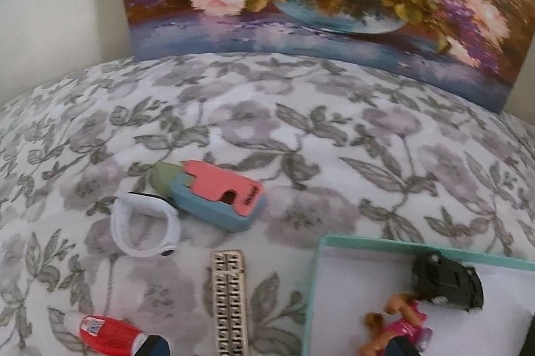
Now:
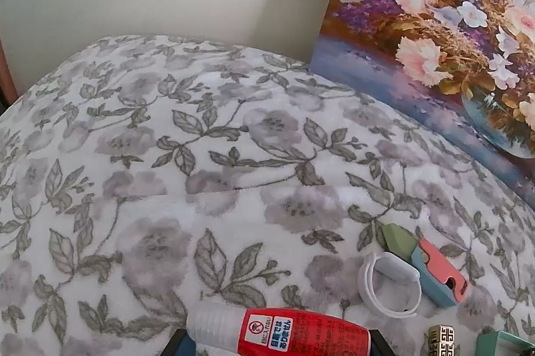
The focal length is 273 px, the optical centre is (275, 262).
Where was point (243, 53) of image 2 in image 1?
[88, 74]
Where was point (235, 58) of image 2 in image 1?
[81, 82]
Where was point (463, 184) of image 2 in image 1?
[296, 86]
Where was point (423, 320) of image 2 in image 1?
[205, 252]
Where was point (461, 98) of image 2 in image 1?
[276, 5]
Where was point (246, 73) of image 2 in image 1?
[83, 91]
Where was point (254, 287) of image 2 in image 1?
[52, 265]
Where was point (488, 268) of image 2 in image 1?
[331, 163]
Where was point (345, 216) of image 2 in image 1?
[124, 176]
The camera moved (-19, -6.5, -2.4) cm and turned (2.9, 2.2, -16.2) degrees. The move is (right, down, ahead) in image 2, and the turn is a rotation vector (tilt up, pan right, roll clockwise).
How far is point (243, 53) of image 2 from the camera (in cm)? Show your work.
Same point in image 1: (88, 74)
Lens distortion: too large to triangulate
Depth by eye: about 34.6 cm
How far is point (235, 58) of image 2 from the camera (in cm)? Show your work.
Same point in image 1: (81, 82)
Lens distortion: too large to triangulate
Depth by eye: about 33.6 cm
